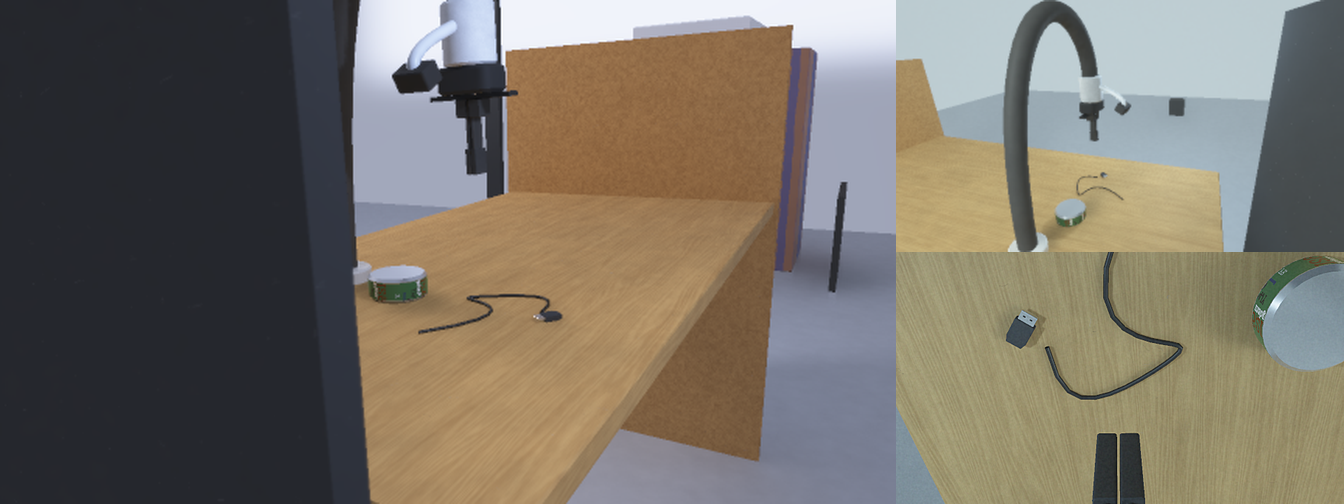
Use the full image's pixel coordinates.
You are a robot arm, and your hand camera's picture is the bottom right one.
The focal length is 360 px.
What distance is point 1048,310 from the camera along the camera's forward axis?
297mm

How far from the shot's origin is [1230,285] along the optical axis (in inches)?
11.17

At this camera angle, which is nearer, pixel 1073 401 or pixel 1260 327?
pixel 1260 327

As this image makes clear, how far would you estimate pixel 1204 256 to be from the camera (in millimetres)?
273

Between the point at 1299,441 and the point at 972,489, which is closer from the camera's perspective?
the point at 1299,441

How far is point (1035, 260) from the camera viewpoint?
0.905ft

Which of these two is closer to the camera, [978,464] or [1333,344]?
[1333,344]

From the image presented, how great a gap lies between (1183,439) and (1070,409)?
0.119 m

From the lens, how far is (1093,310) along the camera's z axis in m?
0.296

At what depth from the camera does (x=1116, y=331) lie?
305 mm

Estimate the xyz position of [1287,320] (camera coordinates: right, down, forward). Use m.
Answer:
(0.123, -0.042, 0.261)

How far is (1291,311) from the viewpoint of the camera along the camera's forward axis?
0.257m

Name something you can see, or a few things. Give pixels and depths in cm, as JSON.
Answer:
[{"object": "can", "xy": [1303, 314], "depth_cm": 25.8}, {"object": "plug", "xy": [1021, 329], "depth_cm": 29.7}]

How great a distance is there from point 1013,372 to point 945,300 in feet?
0.267

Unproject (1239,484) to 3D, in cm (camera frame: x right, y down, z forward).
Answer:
(13.3, 11.9, 39.6)

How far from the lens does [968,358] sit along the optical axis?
32.1cm

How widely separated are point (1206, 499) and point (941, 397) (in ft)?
0.996

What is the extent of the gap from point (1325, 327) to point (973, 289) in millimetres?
273
